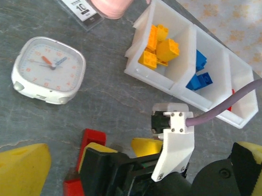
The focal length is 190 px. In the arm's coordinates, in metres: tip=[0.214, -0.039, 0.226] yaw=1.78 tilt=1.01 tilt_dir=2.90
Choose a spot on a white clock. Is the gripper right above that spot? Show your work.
White clock: at (48, 70)
Going straight down, the gripper lands at: (55, 160)
Gap right in the picture ≈ -0.035 m
Gap up in the picture ≈ 0.121 m
Picture right, in the arm's axes = (cos(yaw), sin(yaw)) = (cos(1.78), sin(1.78)) = (-0.208, 0.978)
Picture up, in the arm's axes = (-sin(yaw), cos(yaw)) = (-0.978, -0.208)
Move = gap right × picture right + gap up × picture up = -0.035 × (-0.208, 0.978) + 0.121 × (-0.978, -0.208) = (-0.111, -0.059) m
Goal = tip + move = (0.214, -0.039) + (-0.111, -0.059) = (0.103, -0.098) m
Length of the move = √((-0.111)² + (-0.059)²) = 0.126 m
Lined up (within 0.02 m)? 0.126 ≥ 0.02, so no
